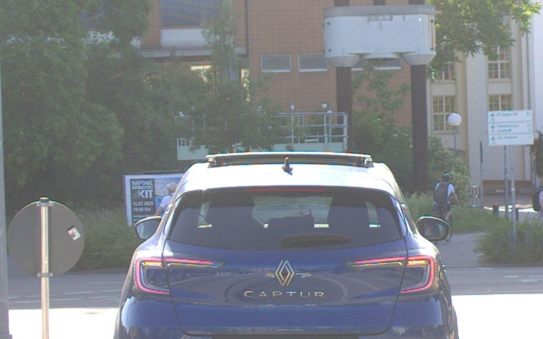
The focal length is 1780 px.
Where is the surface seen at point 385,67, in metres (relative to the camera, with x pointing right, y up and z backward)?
(4.22, 3.76, -65.97)

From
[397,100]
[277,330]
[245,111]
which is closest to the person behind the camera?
[277,330]

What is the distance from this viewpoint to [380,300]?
8.48 m

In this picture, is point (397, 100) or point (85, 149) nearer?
point (85, 149)

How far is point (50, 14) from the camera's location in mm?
52376

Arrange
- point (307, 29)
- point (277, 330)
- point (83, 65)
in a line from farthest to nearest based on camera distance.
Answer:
point (307, 29) → point (83, 65) → point (277, 330)

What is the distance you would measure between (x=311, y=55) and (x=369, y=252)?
69985 millimetres

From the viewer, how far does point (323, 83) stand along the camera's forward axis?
78.3 metres

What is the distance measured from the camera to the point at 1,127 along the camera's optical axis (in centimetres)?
5205

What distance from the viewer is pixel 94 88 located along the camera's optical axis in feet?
171

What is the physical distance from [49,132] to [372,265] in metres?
44.1

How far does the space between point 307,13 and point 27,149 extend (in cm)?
2822

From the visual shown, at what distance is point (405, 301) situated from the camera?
8525 millimetres

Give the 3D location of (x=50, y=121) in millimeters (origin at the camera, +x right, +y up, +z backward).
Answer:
(-6463, 1395, -52392)

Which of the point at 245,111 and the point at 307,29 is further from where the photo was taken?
the point at 307,29

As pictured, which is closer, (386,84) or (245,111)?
(245,111)

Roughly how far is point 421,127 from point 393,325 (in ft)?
189

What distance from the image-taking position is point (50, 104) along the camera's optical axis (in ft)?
180

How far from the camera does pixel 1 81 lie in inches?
2023

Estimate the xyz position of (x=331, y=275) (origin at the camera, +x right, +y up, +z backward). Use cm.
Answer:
(28, -50, -848)

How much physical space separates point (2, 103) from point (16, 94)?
33.2ft

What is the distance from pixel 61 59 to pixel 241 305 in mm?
43618

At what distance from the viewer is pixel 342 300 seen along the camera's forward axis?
8.45m
